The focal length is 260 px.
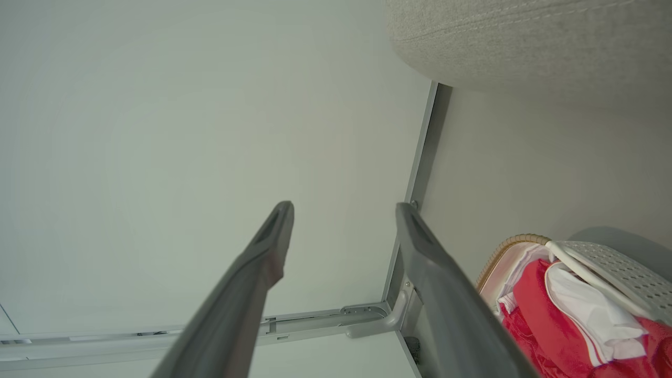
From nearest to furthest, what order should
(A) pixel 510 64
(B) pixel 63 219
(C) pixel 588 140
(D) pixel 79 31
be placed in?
(A) pixel 510 64 < (C) pixel 588 140 < (D) pixel 79 31 < (B) pixel 63 219

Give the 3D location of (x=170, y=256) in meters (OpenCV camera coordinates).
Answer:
(-0.458, 0.192, 0.704)

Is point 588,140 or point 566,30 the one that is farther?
point 588,140

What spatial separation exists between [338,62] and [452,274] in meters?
0.614

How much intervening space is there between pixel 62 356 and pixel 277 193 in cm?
74.4

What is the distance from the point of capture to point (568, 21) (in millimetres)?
129

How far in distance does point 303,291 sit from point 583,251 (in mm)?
754

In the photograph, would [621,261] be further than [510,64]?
Yes

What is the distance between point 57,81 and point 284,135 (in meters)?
0.475

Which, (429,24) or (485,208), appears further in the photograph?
(485,208)

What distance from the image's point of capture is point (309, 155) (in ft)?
2.222

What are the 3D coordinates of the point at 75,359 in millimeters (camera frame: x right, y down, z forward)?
(-712, 470, 652)

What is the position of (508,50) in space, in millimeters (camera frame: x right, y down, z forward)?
(124, -99, 179)

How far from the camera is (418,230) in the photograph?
89 millimetres

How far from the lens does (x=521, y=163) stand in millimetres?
499

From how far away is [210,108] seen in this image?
23.01 inches

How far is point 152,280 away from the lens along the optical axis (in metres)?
0.720

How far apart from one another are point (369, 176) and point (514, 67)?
54.8cm

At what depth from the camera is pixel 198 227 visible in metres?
0.690

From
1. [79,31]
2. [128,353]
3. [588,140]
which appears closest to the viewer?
[588,140]

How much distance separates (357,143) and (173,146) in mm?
451

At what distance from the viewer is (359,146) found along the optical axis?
69.3 centimetres

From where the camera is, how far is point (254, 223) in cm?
72.5
